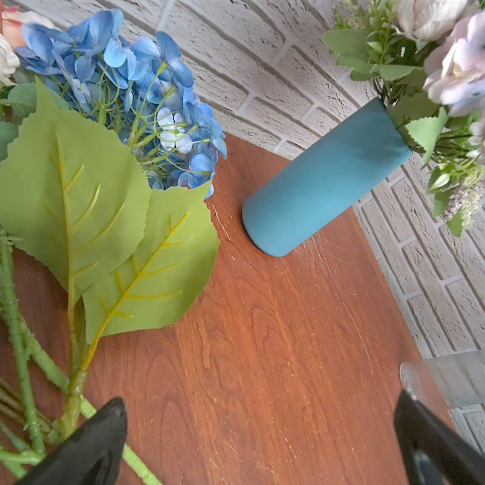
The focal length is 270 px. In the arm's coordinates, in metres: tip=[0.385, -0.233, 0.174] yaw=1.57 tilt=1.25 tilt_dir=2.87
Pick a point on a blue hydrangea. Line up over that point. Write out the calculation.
Blue hydrangea: at (127, 83)
Going straight down, the gripper lands at: (114, 452)
Offset right in the image: about -0.094 m (as if seen from straight overhead; perspective puts the point's pixel right of the landing spot)
Offset up in the image: about 0.234 m
Image right, in the arm's axes = (cos(yaw), sin(yaw)) = (cos(1.57), sin(1.57)) = (0.001, 1.000)
Image up, in the arm's axes = (-sin(yaw), cos(yaw)) = (-1.000, 0.001)
Move = offset right * image right + offset up * image up = -0.094 * (0.001, 1.000) + 0.234 * (-1.000, 0.001) = (-0.234, -0.094) m
New position = tip + move = (0.385, -0.233) + (-0.234, -0.094) = (0.151, -0.327) m
Length of the move = sqrt((-0.234)^2 + (-0.094)^2) = 0.252 m
Lined up already (within 0.02 m)? 0.252 >= 0.02, so no
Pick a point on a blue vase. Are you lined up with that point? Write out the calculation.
Blue vase: at (362, 150)
Going straight down, the gripper lands at: (114, 452)
Offset right in the image: about 0.118 m
Offset up in the image: about 0.241 m
Image right, in the arm's axes = (cos(yaw), sin(yaw)) = (cos(1.57), sin(1.57)) = (0.001, 1.000)
Image up, in the arm's axes = (-sin(yaw), cos(yaw)) = (-1.000, 0.001)
Move = offset right * image right + offset up * image up = 0.118 * (0.001, 1.000) + 0.241 * (-1.000, 0.001) = (-0.241, 0.118) m
New position = tip + move = (0.385, -0.233) + (-0.241, 0.118) = (0.144, -0.115) m
Length of the move = sqrt((-0.241)^2 + 0.118^2) = 0.268 m
Lined up (within 0.02 m)? 0.268 >= 0.02, so no
